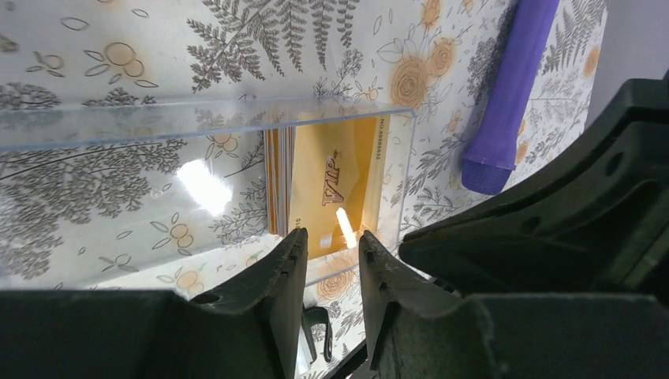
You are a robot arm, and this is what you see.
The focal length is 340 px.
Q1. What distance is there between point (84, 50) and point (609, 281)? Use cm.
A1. 21.5 centimeters.

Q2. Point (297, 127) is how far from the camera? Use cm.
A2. 16.5 centimeters.

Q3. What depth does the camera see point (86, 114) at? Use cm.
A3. 15.0 centimeters.

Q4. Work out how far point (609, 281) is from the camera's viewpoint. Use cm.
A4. 10.4 centimeters.

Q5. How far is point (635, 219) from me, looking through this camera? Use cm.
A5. 9.0 centimeters.

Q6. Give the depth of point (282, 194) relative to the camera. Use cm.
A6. 19.3 centimeters.

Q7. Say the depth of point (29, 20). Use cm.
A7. 13.1 centimeters.

